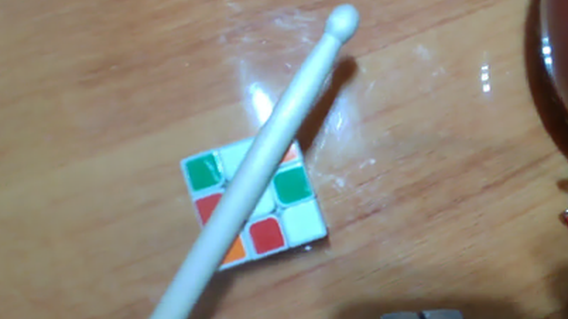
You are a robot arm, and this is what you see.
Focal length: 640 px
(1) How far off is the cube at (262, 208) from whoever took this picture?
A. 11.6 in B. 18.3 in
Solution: A
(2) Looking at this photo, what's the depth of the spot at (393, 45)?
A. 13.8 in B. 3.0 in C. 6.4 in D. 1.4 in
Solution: A
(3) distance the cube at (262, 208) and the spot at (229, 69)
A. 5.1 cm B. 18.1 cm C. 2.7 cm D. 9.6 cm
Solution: D
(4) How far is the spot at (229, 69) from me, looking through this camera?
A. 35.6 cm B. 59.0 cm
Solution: A
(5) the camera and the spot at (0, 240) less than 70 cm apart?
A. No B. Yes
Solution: B
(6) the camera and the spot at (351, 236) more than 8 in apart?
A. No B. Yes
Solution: B
